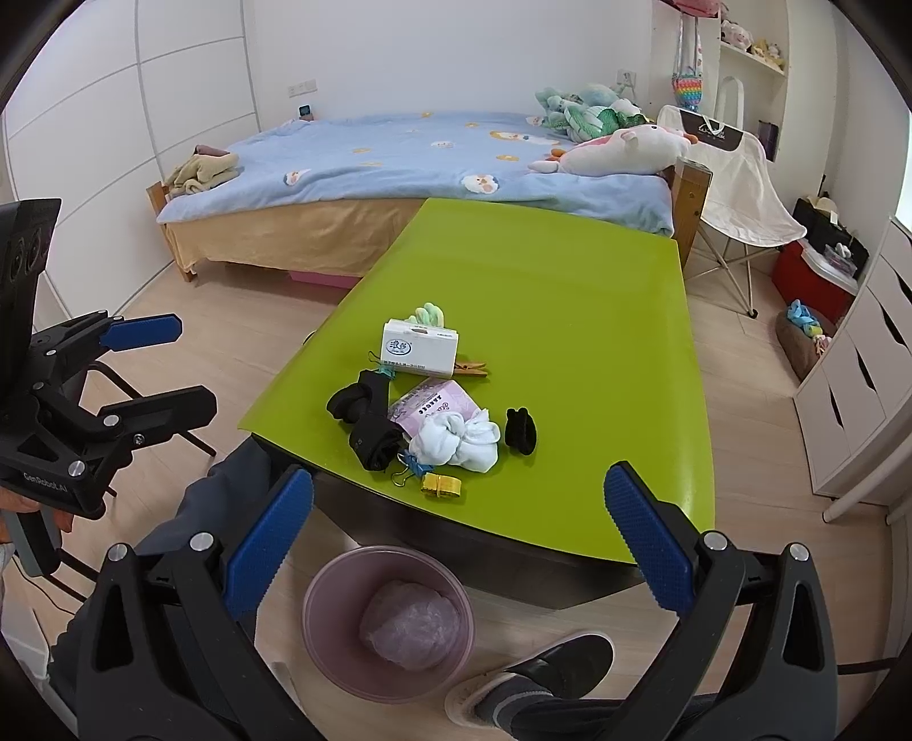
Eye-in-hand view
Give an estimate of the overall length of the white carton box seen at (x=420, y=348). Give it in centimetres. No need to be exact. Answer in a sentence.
The object referred to as the white carton box seen at (x=420, y=348) is roughly 6 centimetres long.
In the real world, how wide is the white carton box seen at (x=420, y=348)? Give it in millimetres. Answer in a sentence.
Side to side, the width of the white carton box seen at (x=420, y=348) is about 41 millimetres.
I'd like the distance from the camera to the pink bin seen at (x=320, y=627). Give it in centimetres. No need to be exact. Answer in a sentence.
The camera sees the pink bin seen at (x=320, y=627) at a depth of 34 centimetres.
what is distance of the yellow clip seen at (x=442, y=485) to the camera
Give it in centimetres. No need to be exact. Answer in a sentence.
The yellow clip seen at (x=442, y=485) has a depth from the camera of 25 centimetres.
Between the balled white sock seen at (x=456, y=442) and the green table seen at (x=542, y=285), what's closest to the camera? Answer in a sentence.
Comparing the balled white sock seen at (x=456, y=442) and the green table seen at (x=542, y=285), the smaller distance from the camera belongs to the balled white sock.
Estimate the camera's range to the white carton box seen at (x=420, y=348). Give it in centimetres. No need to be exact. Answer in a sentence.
The camera is separated from the white carton box seen at (x=420, y=348) by 30 centimetres.
